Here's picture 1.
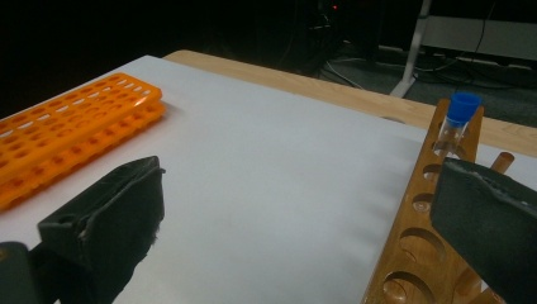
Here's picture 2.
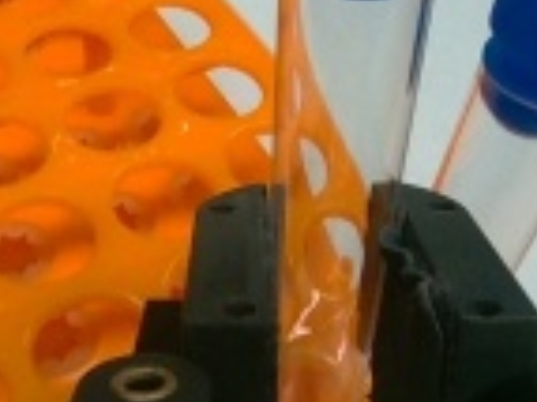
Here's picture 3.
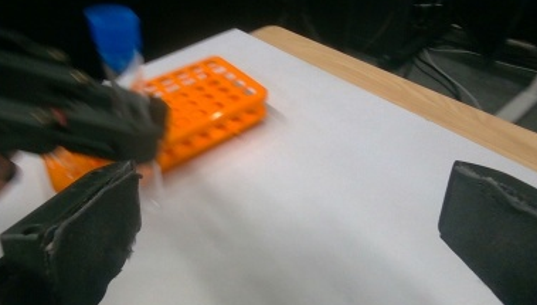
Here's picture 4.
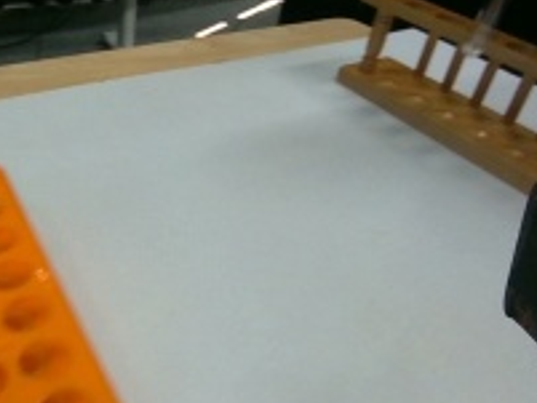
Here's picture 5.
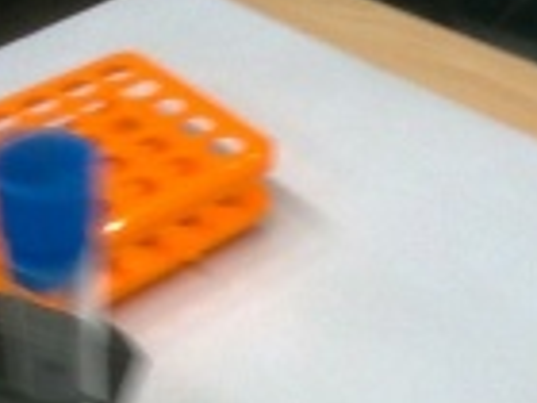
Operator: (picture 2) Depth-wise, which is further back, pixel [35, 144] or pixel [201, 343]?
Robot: Pixel [35, 144].
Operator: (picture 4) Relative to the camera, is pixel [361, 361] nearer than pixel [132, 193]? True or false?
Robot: True.
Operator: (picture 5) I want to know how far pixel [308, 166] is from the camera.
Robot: About 44.2 centimetres.
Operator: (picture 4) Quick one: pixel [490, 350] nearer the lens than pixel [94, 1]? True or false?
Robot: True.
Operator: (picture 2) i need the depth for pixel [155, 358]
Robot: About 7.5 centimetres.
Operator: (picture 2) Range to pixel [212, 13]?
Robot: About 18.2 centimetres.
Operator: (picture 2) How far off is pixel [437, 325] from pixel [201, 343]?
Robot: About 2.3 centimetres.
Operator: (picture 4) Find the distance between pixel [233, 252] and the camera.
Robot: About 33.4 centimetres.
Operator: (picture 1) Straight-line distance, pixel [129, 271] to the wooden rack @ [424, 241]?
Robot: About 14.9 centimetres.
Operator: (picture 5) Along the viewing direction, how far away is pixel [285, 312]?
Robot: About 35.8 centimetres.
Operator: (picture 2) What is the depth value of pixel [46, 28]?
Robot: About 17.1 centimetres.
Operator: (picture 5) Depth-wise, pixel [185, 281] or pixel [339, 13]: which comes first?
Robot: Pixel [185, 281].
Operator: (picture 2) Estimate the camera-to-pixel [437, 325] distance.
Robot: About 7.8 centimetres.
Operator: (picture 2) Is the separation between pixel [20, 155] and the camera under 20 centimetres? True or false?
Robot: True.
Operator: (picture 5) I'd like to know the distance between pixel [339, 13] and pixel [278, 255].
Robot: About 28.5 centimetres.
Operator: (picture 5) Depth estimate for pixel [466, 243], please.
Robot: About 39.0 centimetres.
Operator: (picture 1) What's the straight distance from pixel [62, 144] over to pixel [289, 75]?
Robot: About 38.9 centimetres.
